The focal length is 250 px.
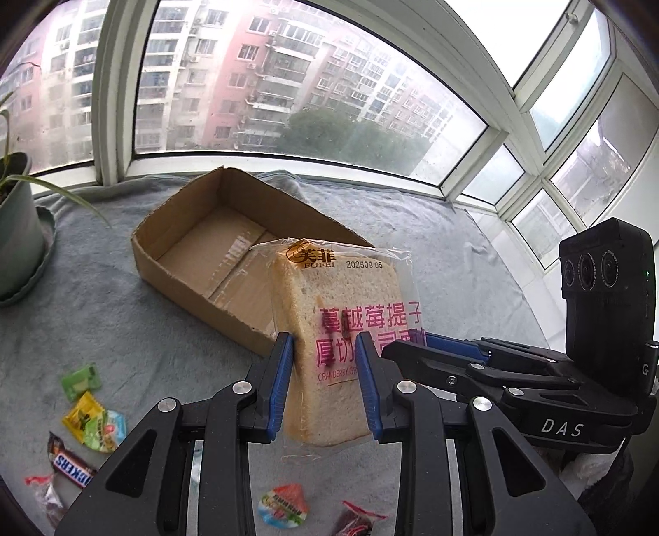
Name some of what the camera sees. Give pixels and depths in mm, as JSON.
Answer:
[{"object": "empty open cardboard box", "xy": [206, 252], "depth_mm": 273}]

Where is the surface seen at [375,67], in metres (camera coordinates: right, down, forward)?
(0.090, -0.365, 0.330)

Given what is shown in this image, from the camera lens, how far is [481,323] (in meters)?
0.441

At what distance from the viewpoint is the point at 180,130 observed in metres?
0.298

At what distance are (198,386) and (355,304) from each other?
0.543 ft

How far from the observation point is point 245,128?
0.354 m

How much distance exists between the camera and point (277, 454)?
0.184 meters

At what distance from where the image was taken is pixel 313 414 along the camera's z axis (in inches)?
4.40

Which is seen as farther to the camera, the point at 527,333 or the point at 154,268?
the point at 527,333

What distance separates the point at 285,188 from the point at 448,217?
51.2 centimetres

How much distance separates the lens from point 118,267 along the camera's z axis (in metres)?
0.213

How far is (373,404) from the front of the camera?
73mm

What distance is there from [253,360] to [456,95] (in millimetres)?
653

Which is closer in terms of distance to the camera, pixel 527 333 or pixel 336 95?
pixel 336 95

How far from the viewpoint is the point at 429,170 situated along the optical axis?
0.663 metres

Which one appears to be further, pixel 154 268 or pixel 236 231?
pixel 236 231

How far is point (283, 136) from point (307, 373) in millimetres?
413

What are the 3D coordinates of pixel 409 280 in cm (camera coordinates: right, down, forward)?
(5.4, 0.4, 15.5)
